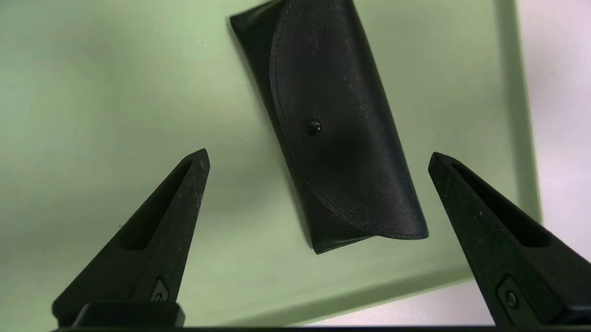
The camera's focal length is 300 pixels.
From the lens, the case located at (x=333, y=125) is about 17 centimeters away.
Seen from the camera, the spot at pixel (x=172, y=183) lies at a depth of 10 centimeters.
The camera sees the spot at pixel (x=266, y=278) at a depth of 20 centimeters.
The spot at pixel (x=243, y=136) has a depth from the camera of 20 centimeters.
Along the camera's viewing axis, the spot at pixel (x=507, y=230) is 8 centimeters out.
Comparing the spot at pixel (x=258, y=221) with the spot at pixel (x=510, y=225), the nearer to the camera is the spot at pixel (x=510, y=225).
